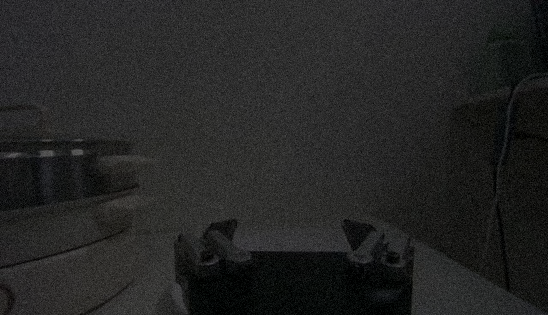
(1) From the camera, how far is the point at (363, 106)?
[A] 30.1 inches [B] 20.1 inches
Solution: A
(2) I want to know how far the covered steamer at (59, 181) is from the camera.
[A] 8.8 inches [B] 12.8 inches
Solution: B
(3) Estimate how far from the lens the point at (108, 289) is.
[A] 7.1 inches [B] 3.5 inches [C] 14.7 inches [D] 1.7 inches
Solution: C
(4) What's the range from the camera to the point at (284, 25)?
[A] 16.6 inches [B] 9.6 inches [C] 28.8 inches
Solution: C
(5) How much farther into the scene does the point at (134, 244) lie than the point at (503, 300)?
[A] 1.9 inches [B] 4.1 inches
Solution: B
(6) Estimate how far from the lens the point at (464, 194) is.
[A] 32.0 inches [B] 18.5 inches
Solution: A
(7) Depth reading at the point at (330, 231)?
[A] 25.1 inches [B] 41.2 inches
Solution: A
